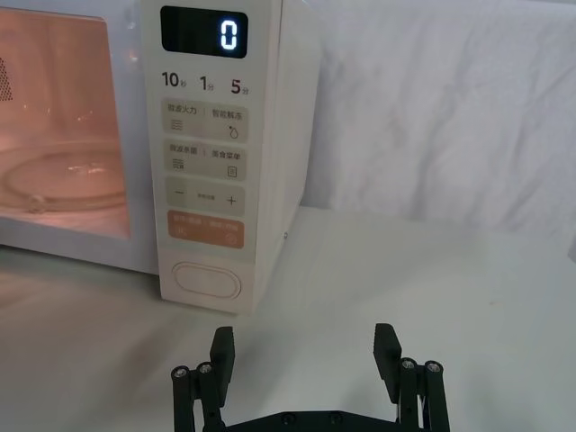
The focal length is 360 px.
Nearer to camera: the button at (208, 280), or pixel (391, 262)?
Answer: The button at (208, 280)
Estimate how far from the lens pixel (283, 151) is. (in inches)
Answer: ~11.6in
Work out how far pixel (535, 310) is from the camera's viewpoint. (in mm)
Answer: ~354mm
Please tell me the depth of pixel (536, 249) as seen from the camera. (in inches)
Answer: ~18.6in
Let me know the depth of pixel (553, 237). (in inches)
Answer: ~23.0in
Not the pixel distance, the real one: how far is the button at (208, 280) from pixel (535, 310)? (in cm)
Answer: ~32.4cm
